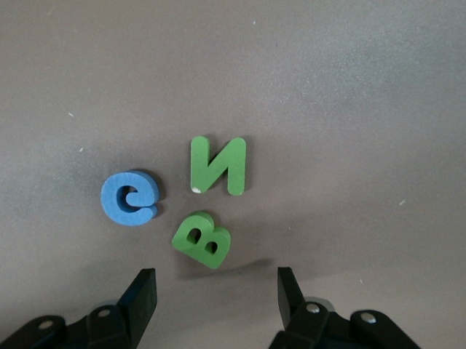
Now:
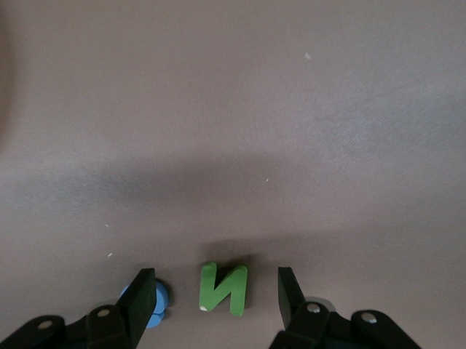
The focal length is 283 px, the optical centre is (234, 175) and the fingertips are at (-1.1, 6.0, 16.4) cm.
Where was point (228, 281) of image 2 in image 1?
[224, 154]
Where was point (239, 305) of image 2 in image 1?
[239, 182]
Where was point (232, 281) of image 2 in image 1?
[228, 154]
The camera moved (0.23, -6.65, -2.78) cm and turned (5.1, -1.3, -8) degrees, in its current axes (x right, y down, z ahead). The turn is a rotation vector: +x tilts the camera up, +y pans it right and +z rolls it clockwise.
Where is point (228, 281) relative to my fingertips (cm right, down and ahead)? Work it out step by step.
In image 1: (224, 154)
Lens distortion: small
With the camera's turn undone = (224, 154) rotated by (-5.1, 1.3, 8) degrees = (232, 178)
Disparity in y = 178 - 281 = -103 px
Pixels from centre = 178 - 175 = 3 px
Depth = (focal length · move down - pixels from centre · move ahead) / disparity = (283 · (-6.65) - 3 · (-2.78)) / (-103) = (-1881.95 - (-8.34)) / (-103) = -1873.61 / (-103) = 18.2 cm
Right of the camera = (x - centre x) · depth / focal length = (228 - 234) · 18.2 / 283 = -0.4 cm
Down from the camera = (y - centre y) · depth / focal length = (281 - 175) · 18.2 / 283 = 6.8 cm
Offset = (right, down, depth) - fingertips = (-0.4, 6.8, 18.2) - (-1.1, 6.0, 16.4) = (0.7, 0.8, 1.8) cm
Would closing now pinch that exact spot? no
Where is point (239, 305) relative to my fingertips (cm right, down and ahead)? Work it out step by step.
In image 1: (239, 182)
Lens distortion: small
With the camera's turn undone = (239, 182) rotated by (-5.1, 1.3, 8) degrees = (243, 208)
Disparity in y = 208 - 305 = -97 px
Pixels from centre = 208 - 175 = 33 px
Depth = (focal length · move down - pixels from centre · move ahead) / disparity = (283 · (-6.65) - 33 · (-2.78)) / (-97) = (-1881.95 - (-91.74)) / (-97) = -1790.21 / (-97) = 18.5 cm
Right of the camera = (x - centre x) · depth / focal length = (239 - 234) · 18.5 / 283 = 0.3 cm
Down from the camera = (y - centre y) · depth / focal length = (305 - 175) · 18.5 / 283 = 8.5 cm
Offset = (right, down, depth) - fingertips = (0.3, 8.5, 18.5) - (-1.1, 6.0, 16.4) = (1.4, 2.5, 2.1) cm
Would closing now pinch that exact spot? no
